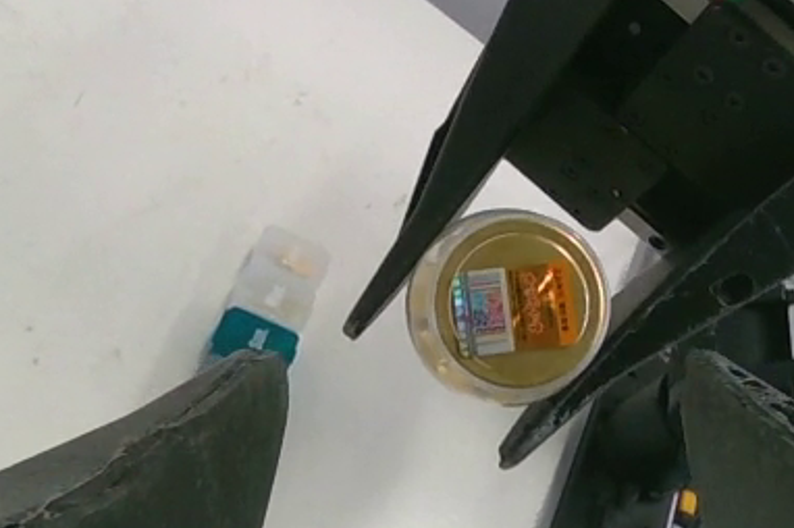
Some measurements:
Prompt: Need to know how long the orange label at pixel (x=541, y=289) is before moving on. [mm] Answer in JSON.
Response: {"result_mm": 17}

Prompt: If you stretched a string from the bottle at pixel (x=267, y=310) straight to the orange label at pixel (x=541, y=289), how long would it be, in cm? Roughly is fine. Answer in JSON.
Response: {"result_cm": 27}

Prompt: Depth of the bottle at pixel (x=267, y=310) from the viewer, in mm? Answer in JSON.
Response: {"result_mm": 417}

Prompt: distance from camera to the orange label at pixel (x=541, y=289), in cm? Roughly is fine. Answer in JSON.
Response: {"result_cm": 18}

